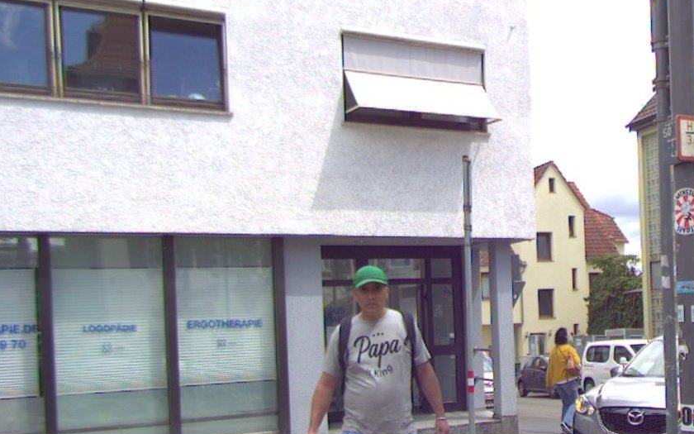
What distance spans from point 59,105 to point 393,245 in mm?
5374

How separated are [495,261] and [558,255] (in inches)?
1260

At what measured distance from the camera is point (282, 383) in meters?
11.2

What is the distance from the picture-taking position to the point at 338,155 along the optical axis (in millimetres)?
11633

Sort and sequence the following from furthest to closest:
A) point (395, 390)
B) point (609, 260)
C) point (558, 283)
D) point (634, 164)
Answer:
point (558, 283)
point (609, 260)
point (634, 164)
point (395, 390)

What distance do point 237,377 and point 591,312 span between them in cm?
3294

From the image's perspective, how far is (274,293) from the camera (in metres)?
11.3

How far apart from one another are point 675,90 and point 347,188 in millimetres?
8067

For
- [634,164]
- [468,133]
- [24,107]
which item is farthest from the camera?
[634,164]

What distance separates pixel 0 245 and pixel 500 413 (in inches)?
278

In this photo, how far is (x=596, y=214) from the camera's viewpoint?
47417 millimetres

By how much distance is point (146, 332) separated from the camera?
10.9 meters

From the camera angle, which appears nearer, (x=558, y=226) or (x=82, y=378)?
(x=82, y=378)

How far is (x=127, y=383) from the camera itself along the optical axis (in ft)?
35.5

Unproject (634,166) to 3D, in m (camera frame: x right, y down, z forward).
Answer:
(10.18, -1.80, 28.14)

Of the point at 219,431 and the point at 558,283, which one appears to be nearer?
the point at 219,431

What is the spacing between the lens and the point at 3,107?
34.2ft

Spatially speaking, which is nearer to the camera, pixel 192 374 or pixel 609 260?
pixel 192 374

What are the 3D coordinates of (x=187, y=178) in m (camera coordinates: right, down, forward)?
(-1.95, -0.43, 10.92)

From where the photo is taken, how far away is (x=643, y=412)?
741 centimetres

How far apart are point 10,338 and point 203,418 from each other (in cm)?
243

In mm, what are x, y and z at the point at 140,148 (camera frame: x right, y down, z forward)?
(-2478, -771, 10832)

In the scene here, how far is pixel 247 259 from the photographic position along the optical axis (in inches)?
452
